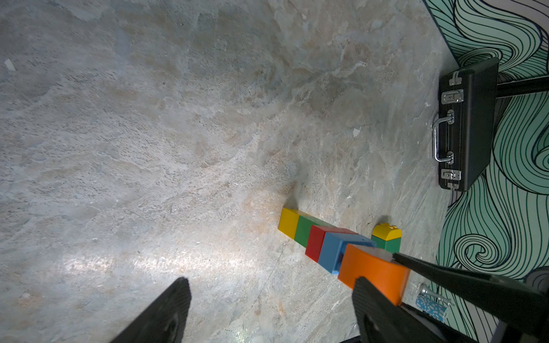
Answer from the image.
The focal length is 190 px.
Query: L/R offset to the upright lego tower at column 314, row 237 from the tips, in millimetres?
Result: right by 47
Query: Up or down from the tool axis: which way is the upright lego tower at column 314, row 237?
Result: down
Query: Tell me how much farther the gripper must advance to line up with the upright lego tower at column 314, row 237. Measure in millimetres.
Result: 94
